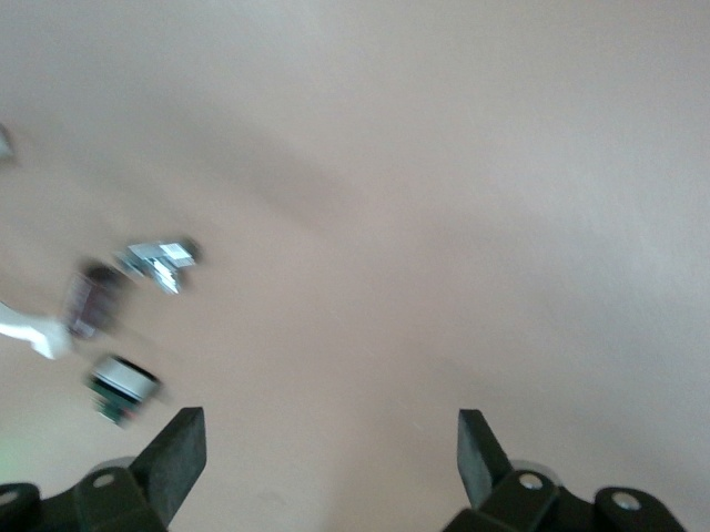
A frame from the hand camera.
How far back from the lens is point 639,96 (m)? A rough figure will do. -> 0.28
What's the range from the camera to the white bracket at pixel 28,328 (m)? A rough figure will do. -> 0.37
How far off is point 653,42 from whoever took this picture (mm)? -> 271
